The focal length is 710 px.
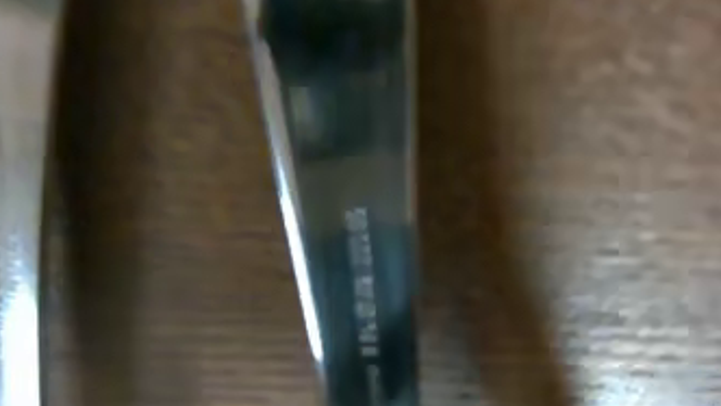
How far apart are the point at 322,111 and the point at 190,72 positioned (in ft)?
0.058

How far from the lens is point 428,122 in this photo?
81mm

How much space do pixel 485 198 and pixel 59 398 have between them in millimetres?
60

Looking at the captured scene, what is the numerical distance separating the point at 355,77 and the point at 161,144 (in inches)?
1.00

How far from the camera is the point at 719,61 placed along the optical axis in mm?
80

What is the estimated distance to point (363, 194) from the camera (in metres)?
0.075

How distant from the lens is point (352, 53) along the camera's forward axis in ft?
0.235

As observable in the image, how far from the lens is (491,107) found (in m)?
0.081

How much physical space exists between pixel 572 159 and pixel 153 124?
4.9cm

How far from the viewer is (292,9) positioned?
0.232ft

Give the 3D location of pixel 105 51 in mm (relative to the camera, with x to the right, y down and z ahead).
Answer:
(-28, -16, 80)

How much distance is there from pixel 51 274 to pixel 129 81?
0.026 metres

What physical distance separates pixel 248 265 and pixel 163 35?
0.028 meters

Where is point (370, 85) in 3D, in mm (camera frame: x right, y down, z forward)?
(1, -12, 72)

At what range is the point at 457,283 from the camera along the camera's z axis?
86 mm

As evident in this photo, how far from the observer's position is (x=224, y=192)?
0.084 metres

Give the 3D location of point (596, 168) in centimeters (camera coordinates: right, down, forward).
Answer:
(2.8, -0.4, 8.3)

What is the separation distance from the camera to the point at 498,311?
0.287 ft
